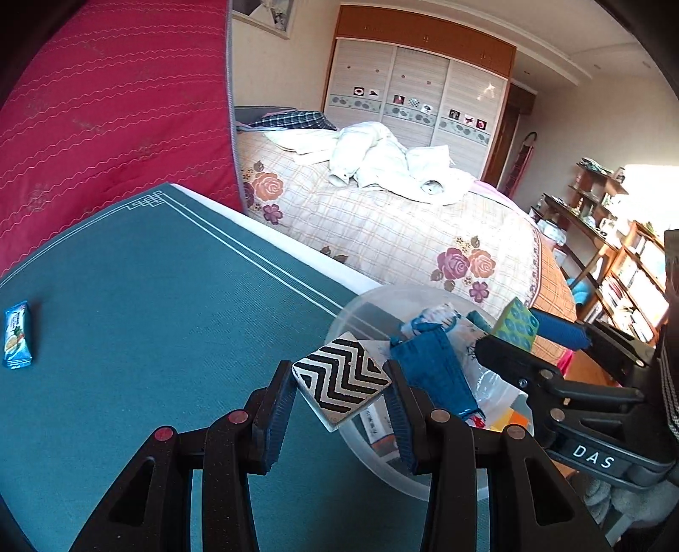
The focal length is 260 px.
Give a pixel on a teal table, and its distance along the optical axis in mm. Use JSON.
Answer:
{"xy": [149, 297], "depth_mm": 227}

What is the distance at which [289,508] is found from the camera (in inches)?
4.93

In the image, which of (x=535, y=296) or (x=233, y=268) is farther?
(x=535, y=296)

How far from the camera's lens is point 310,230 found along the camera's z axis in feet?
3.064

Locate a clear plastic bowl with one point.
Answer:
(361, 308)

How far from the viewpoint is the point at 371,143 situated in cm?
96.6

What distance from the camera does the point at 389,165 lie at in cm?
94.5

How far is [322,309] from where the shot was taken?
0.267m

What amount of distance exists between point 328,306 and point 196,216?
273 millimetres

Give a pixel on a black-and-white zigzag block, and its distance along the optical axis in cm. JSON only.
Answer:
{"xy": [342, 378], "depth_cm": 10.5}

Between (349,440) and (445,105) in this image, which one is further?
(445,105)

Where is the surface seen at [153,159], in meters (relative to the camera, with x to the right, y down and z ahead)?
(-0.453, -0.335, 0.450)

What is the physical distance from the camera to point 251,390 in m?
0.186

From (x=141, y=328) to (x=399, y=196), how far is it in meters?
0.944

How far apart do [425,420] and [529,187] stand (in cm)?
366.4

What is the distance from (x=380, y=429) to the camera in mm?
158

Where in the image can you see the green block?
[516,325]

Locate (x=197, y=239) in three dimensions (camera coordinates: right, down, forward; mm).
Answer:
(-196, -79, 316)

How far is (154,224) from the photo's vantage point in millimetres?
325

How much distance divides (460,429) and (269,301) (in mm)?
225

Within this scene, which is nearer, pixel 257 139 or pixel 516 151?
pixel 257 139
